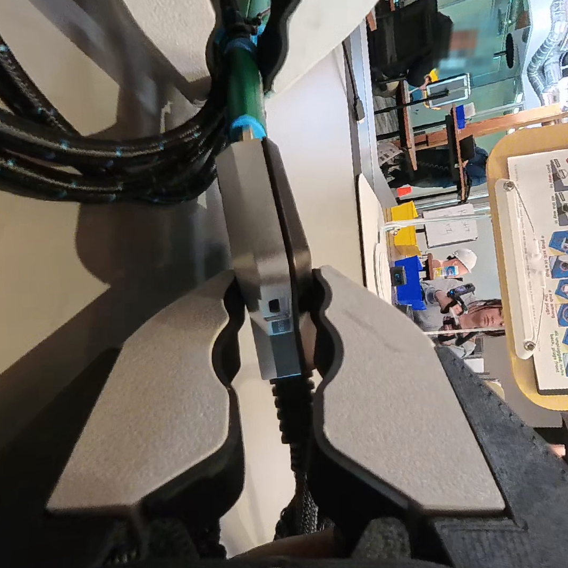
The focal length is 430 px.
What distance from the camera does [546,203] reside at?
517mm

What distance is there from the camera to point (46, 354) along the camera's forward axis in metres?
0.100

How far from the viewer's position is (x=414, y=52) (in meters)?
3.740

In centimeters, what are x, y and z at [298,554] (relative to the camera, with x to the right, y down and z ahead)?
(0.3, 6.6, 10.1)

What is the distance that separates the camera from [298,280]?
0.340 feet

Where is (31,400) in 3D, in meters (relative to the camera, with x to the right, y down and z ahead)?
(-0.057, 0.027, 0.095)

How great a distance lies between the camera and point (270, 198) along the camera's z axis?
103 mm

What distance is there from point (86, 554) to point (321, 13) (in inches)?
5.02

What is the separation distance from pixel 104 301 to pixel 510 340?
0.504 metres

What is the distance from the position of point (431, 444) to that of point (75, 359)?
3.40 inches

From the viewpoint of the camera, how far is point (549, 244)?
512 mm

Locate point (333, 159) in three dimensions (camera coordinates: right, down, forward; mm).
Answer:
(45, -113, 397)

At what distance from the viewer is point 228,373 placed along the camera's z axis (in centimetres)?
10.3

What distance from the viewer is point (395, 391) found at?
8.2 centimetres

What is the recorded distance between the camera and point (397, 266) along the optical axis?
5.845ft
